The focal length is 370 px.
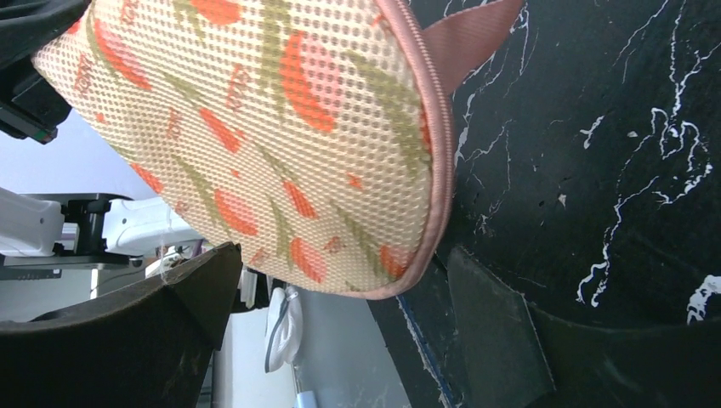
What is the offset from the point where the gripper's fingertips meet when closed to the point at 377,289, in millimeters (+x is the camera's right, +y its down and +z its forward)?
(15, 17, 8)

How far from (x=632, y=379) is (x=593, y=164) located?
5.63 inches

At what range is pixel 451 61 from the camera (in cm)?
11.7

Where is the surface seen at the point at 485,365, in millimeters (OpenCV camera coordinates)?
(36, 46, 106)

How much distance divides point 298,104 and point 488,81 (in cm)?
17.1

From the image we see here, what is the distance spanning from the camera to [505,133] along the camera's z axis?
0.23 metres

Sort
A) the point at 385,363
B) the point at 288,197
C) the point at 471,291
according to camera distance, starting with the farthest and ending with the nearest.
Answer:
the point at 385,363, the point at 288,197, the point at 471,291

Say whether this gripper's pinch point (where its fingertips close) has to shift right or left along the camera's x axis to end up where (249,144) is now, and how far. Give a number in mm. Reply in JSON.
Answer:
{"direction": "left", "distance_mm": 36}

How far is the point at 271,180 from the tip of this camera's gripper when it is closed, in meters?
0.04

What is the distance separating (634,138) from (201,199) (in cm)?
20.5

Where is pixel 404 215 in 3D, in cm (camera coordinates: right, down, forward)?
(1.4, 0.3, 12.2)

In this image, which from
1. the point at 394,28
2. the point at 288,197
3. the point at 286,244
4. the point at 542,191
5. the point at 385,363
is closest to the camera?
the point at 394,28

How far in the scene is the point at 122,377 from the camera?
74 millimetres

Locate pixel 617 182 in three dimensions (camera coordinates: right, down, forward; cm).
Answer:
(11.3, -1.1, 16.1)

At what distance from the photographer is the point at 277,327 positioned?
2.261ft

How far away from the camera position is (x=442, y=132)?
0.10 m

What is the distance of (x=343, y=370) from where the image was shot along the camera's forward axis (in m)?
0.49

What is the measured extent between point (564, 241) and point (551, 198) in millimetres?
24

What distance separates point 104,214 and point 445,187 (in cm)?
48.2

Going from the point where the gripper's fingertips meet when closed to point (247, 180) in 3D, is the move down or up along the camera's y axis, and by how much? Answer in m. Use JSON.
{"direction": "up", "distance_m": 0.030}

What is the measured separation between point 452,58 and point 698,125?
9.8 cm

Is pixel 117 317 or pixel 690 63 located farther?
pixel 690 63

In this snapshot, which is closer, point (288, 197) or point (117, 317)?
point (117, 317)

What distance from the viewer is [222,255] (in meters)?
0.13

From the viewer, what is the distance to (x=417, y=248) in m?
0.13

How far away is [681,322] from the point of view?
13.6 centimetres
